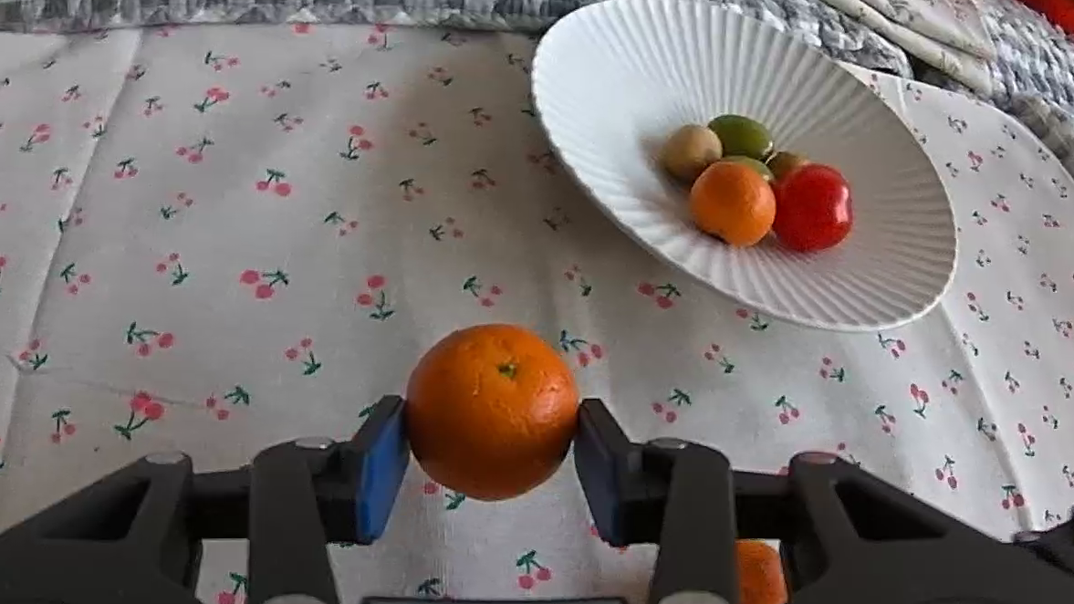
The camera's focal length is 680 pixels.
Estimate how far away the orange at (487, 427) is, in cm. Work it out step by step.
Real size ≈ 3.8 cm
Opposite edges: (479, 498), (501, 325)
Size in the image = sqrt((501 - 479)^2 + (498 - 325)^2) = 174 px
Distance from the camera = focal length * real size / size in the image = 680 * 3.8 / 174 = 14.9 cm
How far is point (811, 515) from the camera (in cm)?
7.4
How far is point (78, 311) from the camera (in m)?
0.215
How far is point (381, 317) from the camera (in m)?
0.237
